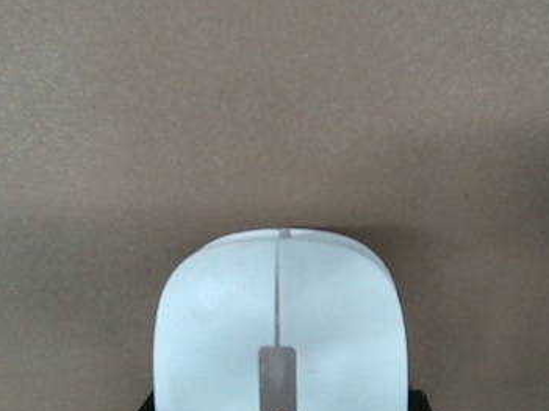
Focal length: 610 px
point column 416, row 239 depth value - 147 millimeters
depth of point column 435, row 349 - 149 millimeters
point column 3, row 233 depth estimate - 156 millimeters
lens-to-point column 499, row 275 distance - 146 millimeters
point column 28, row 61 camera depth - 151 millimeters
distance camera to point column 249, row 53 - 146 millimeters
Euclidean point column 499, row 275–point column 435, row 349 - 24 millimeters
point column 196, row 225 camera distance - 151 millimeters
